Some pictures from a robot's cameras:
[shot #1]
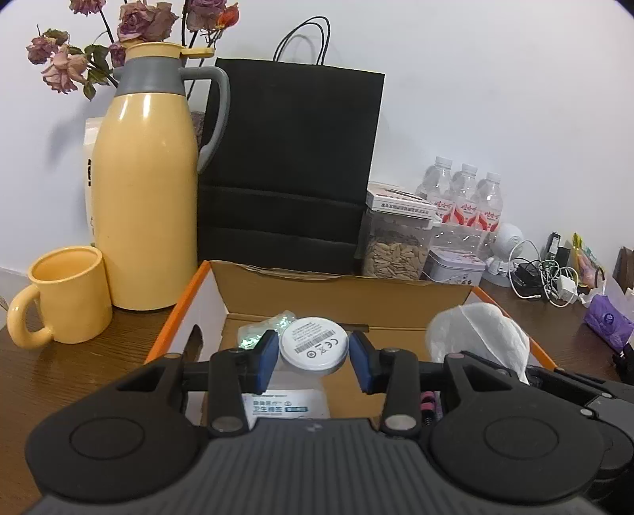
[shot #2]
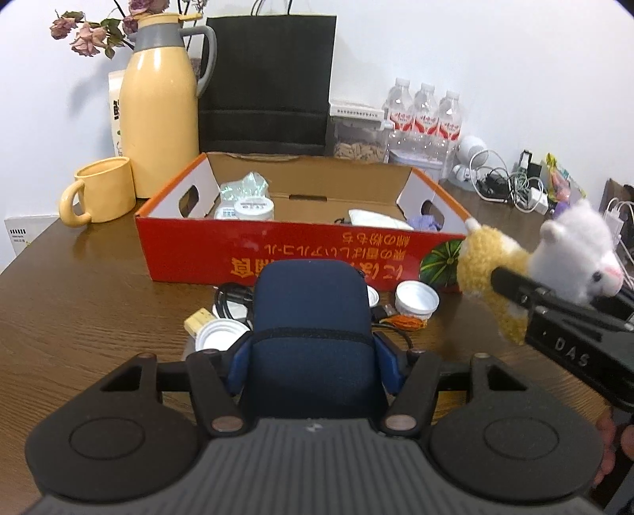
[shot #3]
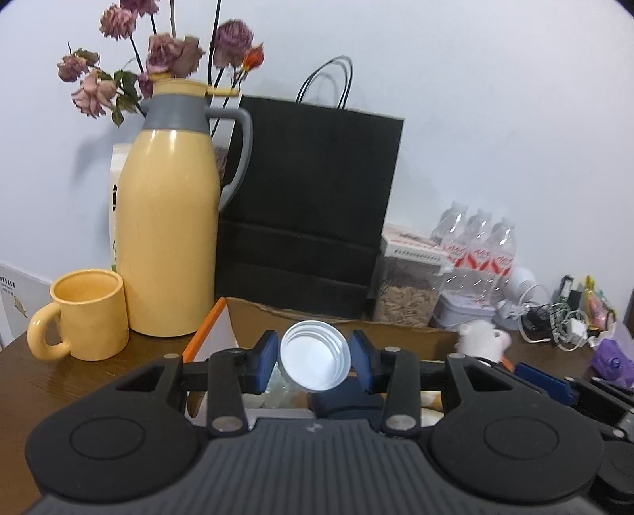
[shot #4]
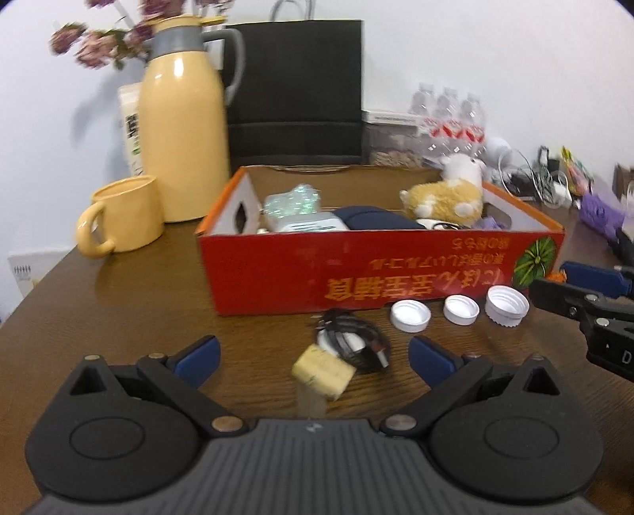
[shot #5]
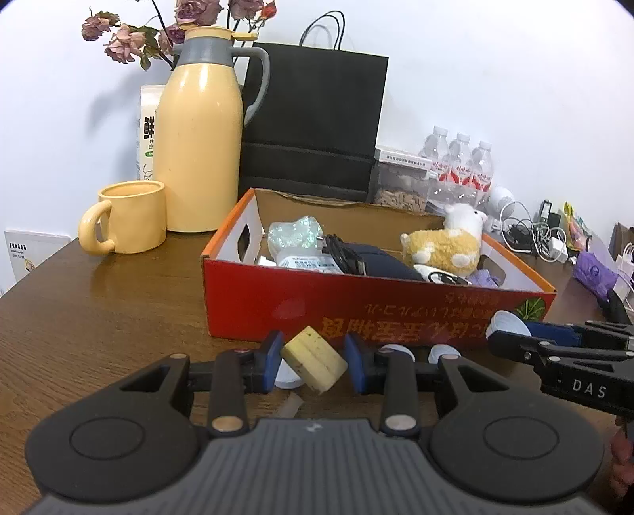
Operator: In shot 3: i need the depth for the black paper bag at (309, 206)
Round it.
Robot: Roughly 44cm from the viewpoint.
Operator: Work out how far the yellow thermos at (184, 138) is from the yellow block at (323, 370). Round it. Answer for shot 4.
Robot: I'd say 35cm.
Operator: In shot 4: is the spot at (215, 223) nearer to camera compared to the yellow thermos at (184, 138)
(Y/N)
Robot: Y
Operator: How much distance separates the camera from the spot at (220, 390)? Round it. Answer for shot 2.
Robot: It's 7cm away.
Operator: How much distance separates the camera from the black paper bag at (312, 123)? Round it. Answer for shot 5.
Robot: The depth is 49cm.
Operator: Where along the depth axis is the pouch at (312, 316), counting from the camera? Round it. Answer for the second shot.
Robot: It's 12cm away.
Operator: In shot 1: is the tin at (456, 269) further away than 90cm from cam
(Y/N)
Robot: N
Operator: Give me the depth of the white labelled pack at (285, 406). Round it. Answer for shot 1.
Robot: The camera is 18cm from the white labelled pack at (285, 406).
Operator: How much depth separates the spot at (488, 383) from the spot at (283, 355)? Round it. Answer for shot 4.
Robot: Approximately 11cm.
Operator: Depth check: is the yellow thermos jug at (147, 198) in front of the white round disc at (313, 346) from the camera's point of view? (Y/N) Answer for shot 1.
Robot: N
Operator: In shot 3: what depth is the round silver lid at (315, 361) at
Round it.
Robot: It's 15cm away.
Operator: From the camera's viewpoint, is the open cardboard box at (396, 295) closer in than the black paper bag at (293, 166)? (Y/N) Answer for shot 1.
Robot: Y
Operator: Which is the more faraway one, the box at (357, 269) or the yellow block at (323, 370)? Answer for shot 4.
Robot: Probably the box.
